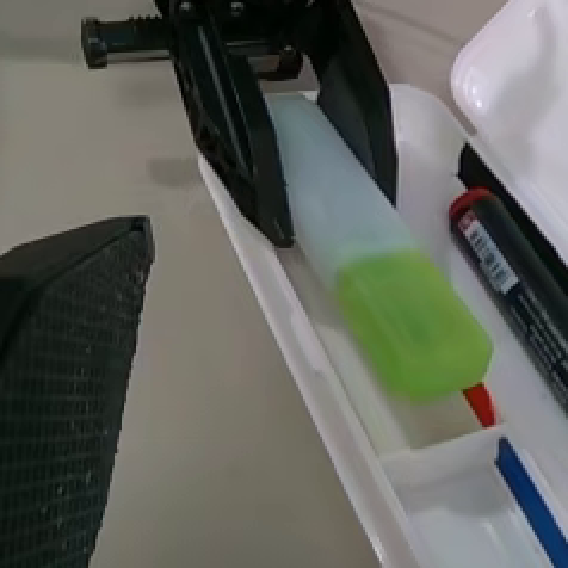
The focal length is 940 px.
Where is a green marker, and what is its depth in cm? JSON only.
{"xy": [418, 337], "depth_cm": 24.1}
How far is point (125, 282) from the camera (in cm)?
9.6
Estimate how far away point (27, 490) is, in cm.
6.9
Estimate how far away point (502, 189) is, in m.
0.302
